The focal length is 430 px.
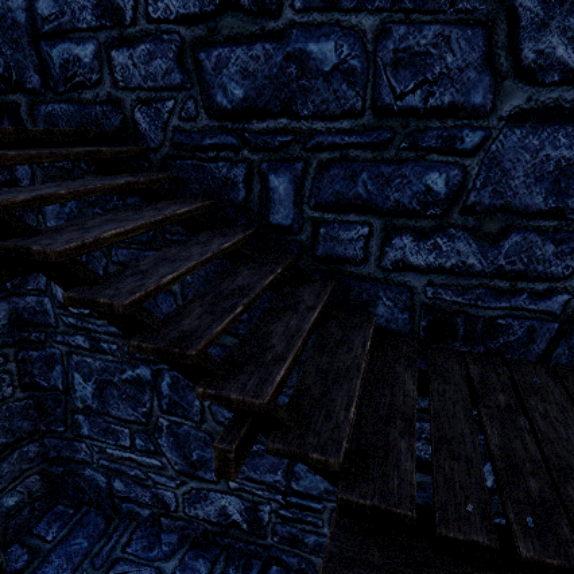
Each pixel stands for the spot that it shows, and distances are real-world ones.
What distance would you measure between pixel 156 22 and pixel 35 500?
5.62 meters

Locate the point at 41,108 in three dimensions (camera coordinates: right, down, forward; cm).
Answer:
(-221, -158, 387)

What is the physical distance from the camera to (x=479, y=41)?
2.93 m

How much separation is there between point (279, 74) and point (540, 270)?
2.34 m

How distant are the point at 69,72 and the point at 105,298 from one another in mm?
2774

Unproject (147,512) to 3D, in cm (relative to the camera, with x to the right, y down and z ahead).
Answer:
(-180, 292, 520)

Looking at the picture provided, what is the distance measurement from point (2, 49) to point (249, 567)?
5877 mm

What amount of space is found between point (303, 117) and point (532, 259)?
1.93 m

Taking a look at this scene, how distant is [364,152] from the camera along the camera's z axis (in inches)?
130

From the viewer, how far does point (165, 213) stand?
9.22ft

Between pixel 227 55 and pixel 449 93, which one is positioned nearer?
pixel 449 93

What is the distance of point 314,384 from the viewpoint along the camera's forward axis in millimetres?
2400

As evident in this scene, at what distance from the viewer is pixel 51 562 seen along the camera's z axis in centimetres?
470

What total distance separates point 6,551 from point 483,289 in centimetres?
603

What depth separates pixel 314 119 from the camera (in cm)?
331

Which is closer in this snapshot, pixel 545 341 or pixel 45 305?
pixel 545 341

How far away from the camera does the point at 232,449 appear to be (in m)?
1.84

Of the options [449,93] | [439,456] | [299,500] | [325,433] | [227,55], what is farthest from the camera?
[299,500]

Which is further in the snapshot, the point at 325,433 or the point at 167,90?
the point at 167,90

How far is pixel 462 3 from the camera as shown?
290 cm

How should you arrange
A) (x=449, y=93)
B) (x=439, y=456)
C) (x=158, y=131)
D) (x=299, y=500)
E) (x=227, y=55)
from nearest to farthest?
(x=439, y=456)
(x=449, y=93)
(x=227, y=55)
(x=158, y=131)
(x=299, y=500)

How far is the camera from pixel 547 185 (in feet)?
10.0

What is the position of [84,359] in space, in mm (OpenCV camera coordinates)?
(-2299, 827, 4672)
